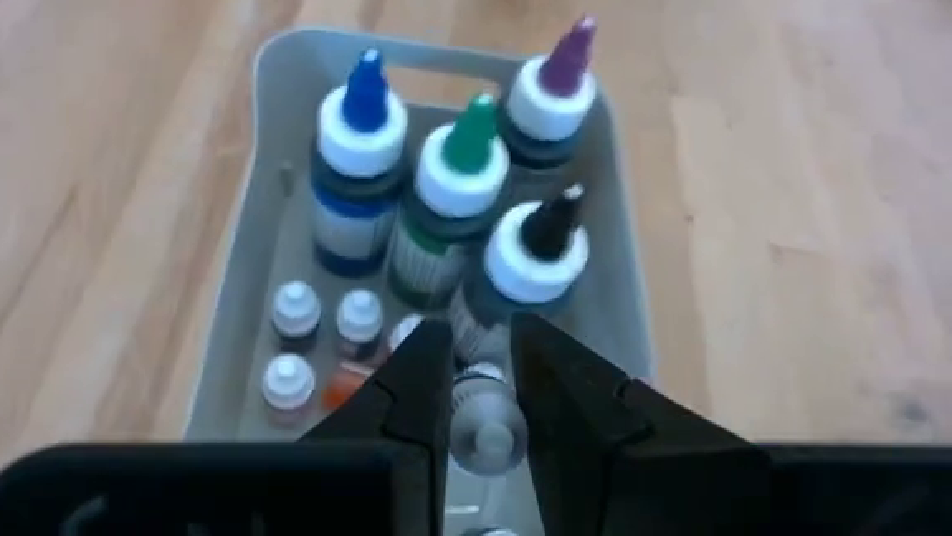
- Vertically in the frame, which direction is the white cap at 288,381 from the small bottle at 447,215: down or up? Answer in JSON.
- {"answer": "down"}
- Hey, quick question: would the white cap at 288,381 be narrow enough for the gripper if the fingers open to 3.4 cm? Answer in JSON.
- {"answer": true}
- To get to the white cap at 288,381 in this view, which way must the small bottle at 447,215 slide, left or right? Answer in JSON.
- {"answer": "left"}
